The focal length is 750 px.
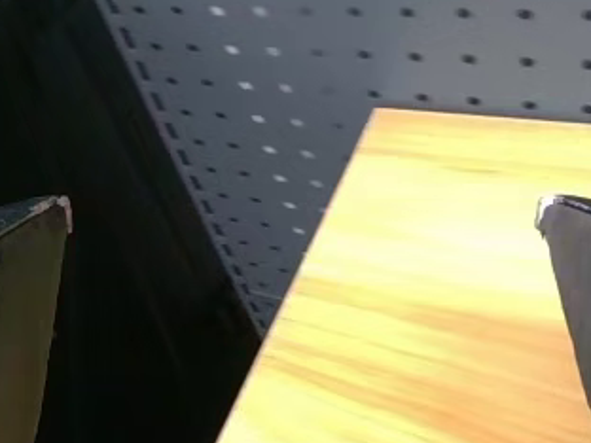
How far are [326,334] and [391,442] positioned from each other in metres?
0.054

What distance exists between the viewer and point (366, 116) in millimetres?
434

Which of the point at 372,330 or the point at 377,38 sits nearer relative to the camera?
the point at 372,330

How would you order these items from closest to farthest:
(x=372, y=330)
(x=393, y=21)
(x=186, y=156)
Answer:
(x=372, y=330)
(x=393, y=21)
(x=186, y=156)

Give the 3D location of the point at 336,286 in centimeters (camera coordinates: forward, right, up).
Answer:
(32.6, 1.7, -2.8)

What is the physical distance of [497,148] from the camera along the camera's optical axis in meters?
0.360

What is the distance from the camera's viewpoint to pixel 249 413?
30.1cm

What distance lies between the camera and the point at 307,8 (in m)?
0.388

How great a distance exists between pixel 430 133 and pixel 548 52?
0.068m

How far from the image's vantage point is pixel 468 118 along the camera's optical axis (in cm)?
38.2

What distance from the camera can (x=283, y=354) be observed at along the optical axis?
313mm

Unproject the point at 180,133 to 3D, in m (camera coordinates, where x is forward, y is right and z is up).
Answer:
(0.537, -0.083, 0.064)

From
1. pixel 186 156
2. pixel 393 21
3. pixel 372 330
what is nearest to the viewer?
pixel 372 330

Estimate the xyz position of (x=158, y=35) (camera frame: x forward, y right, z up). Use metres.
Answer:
(0.458, -0.086, 0.117)

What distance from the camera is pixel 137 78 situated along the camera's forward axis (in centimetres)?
50.5

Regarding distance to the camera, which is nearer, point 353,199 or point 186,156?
point 353,199

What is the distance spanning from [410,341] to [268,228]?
29.8cm

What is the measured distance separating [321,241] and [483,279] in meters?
0.076

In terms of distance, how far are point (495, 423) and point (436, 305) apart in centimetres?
5.4

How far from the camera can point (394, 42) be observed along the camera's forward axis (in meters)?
0.380

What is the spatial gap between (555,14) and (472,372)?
0.160 metres

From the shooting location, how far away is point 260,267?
64.7cm

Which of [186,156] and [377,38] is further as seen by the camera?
[186,156]
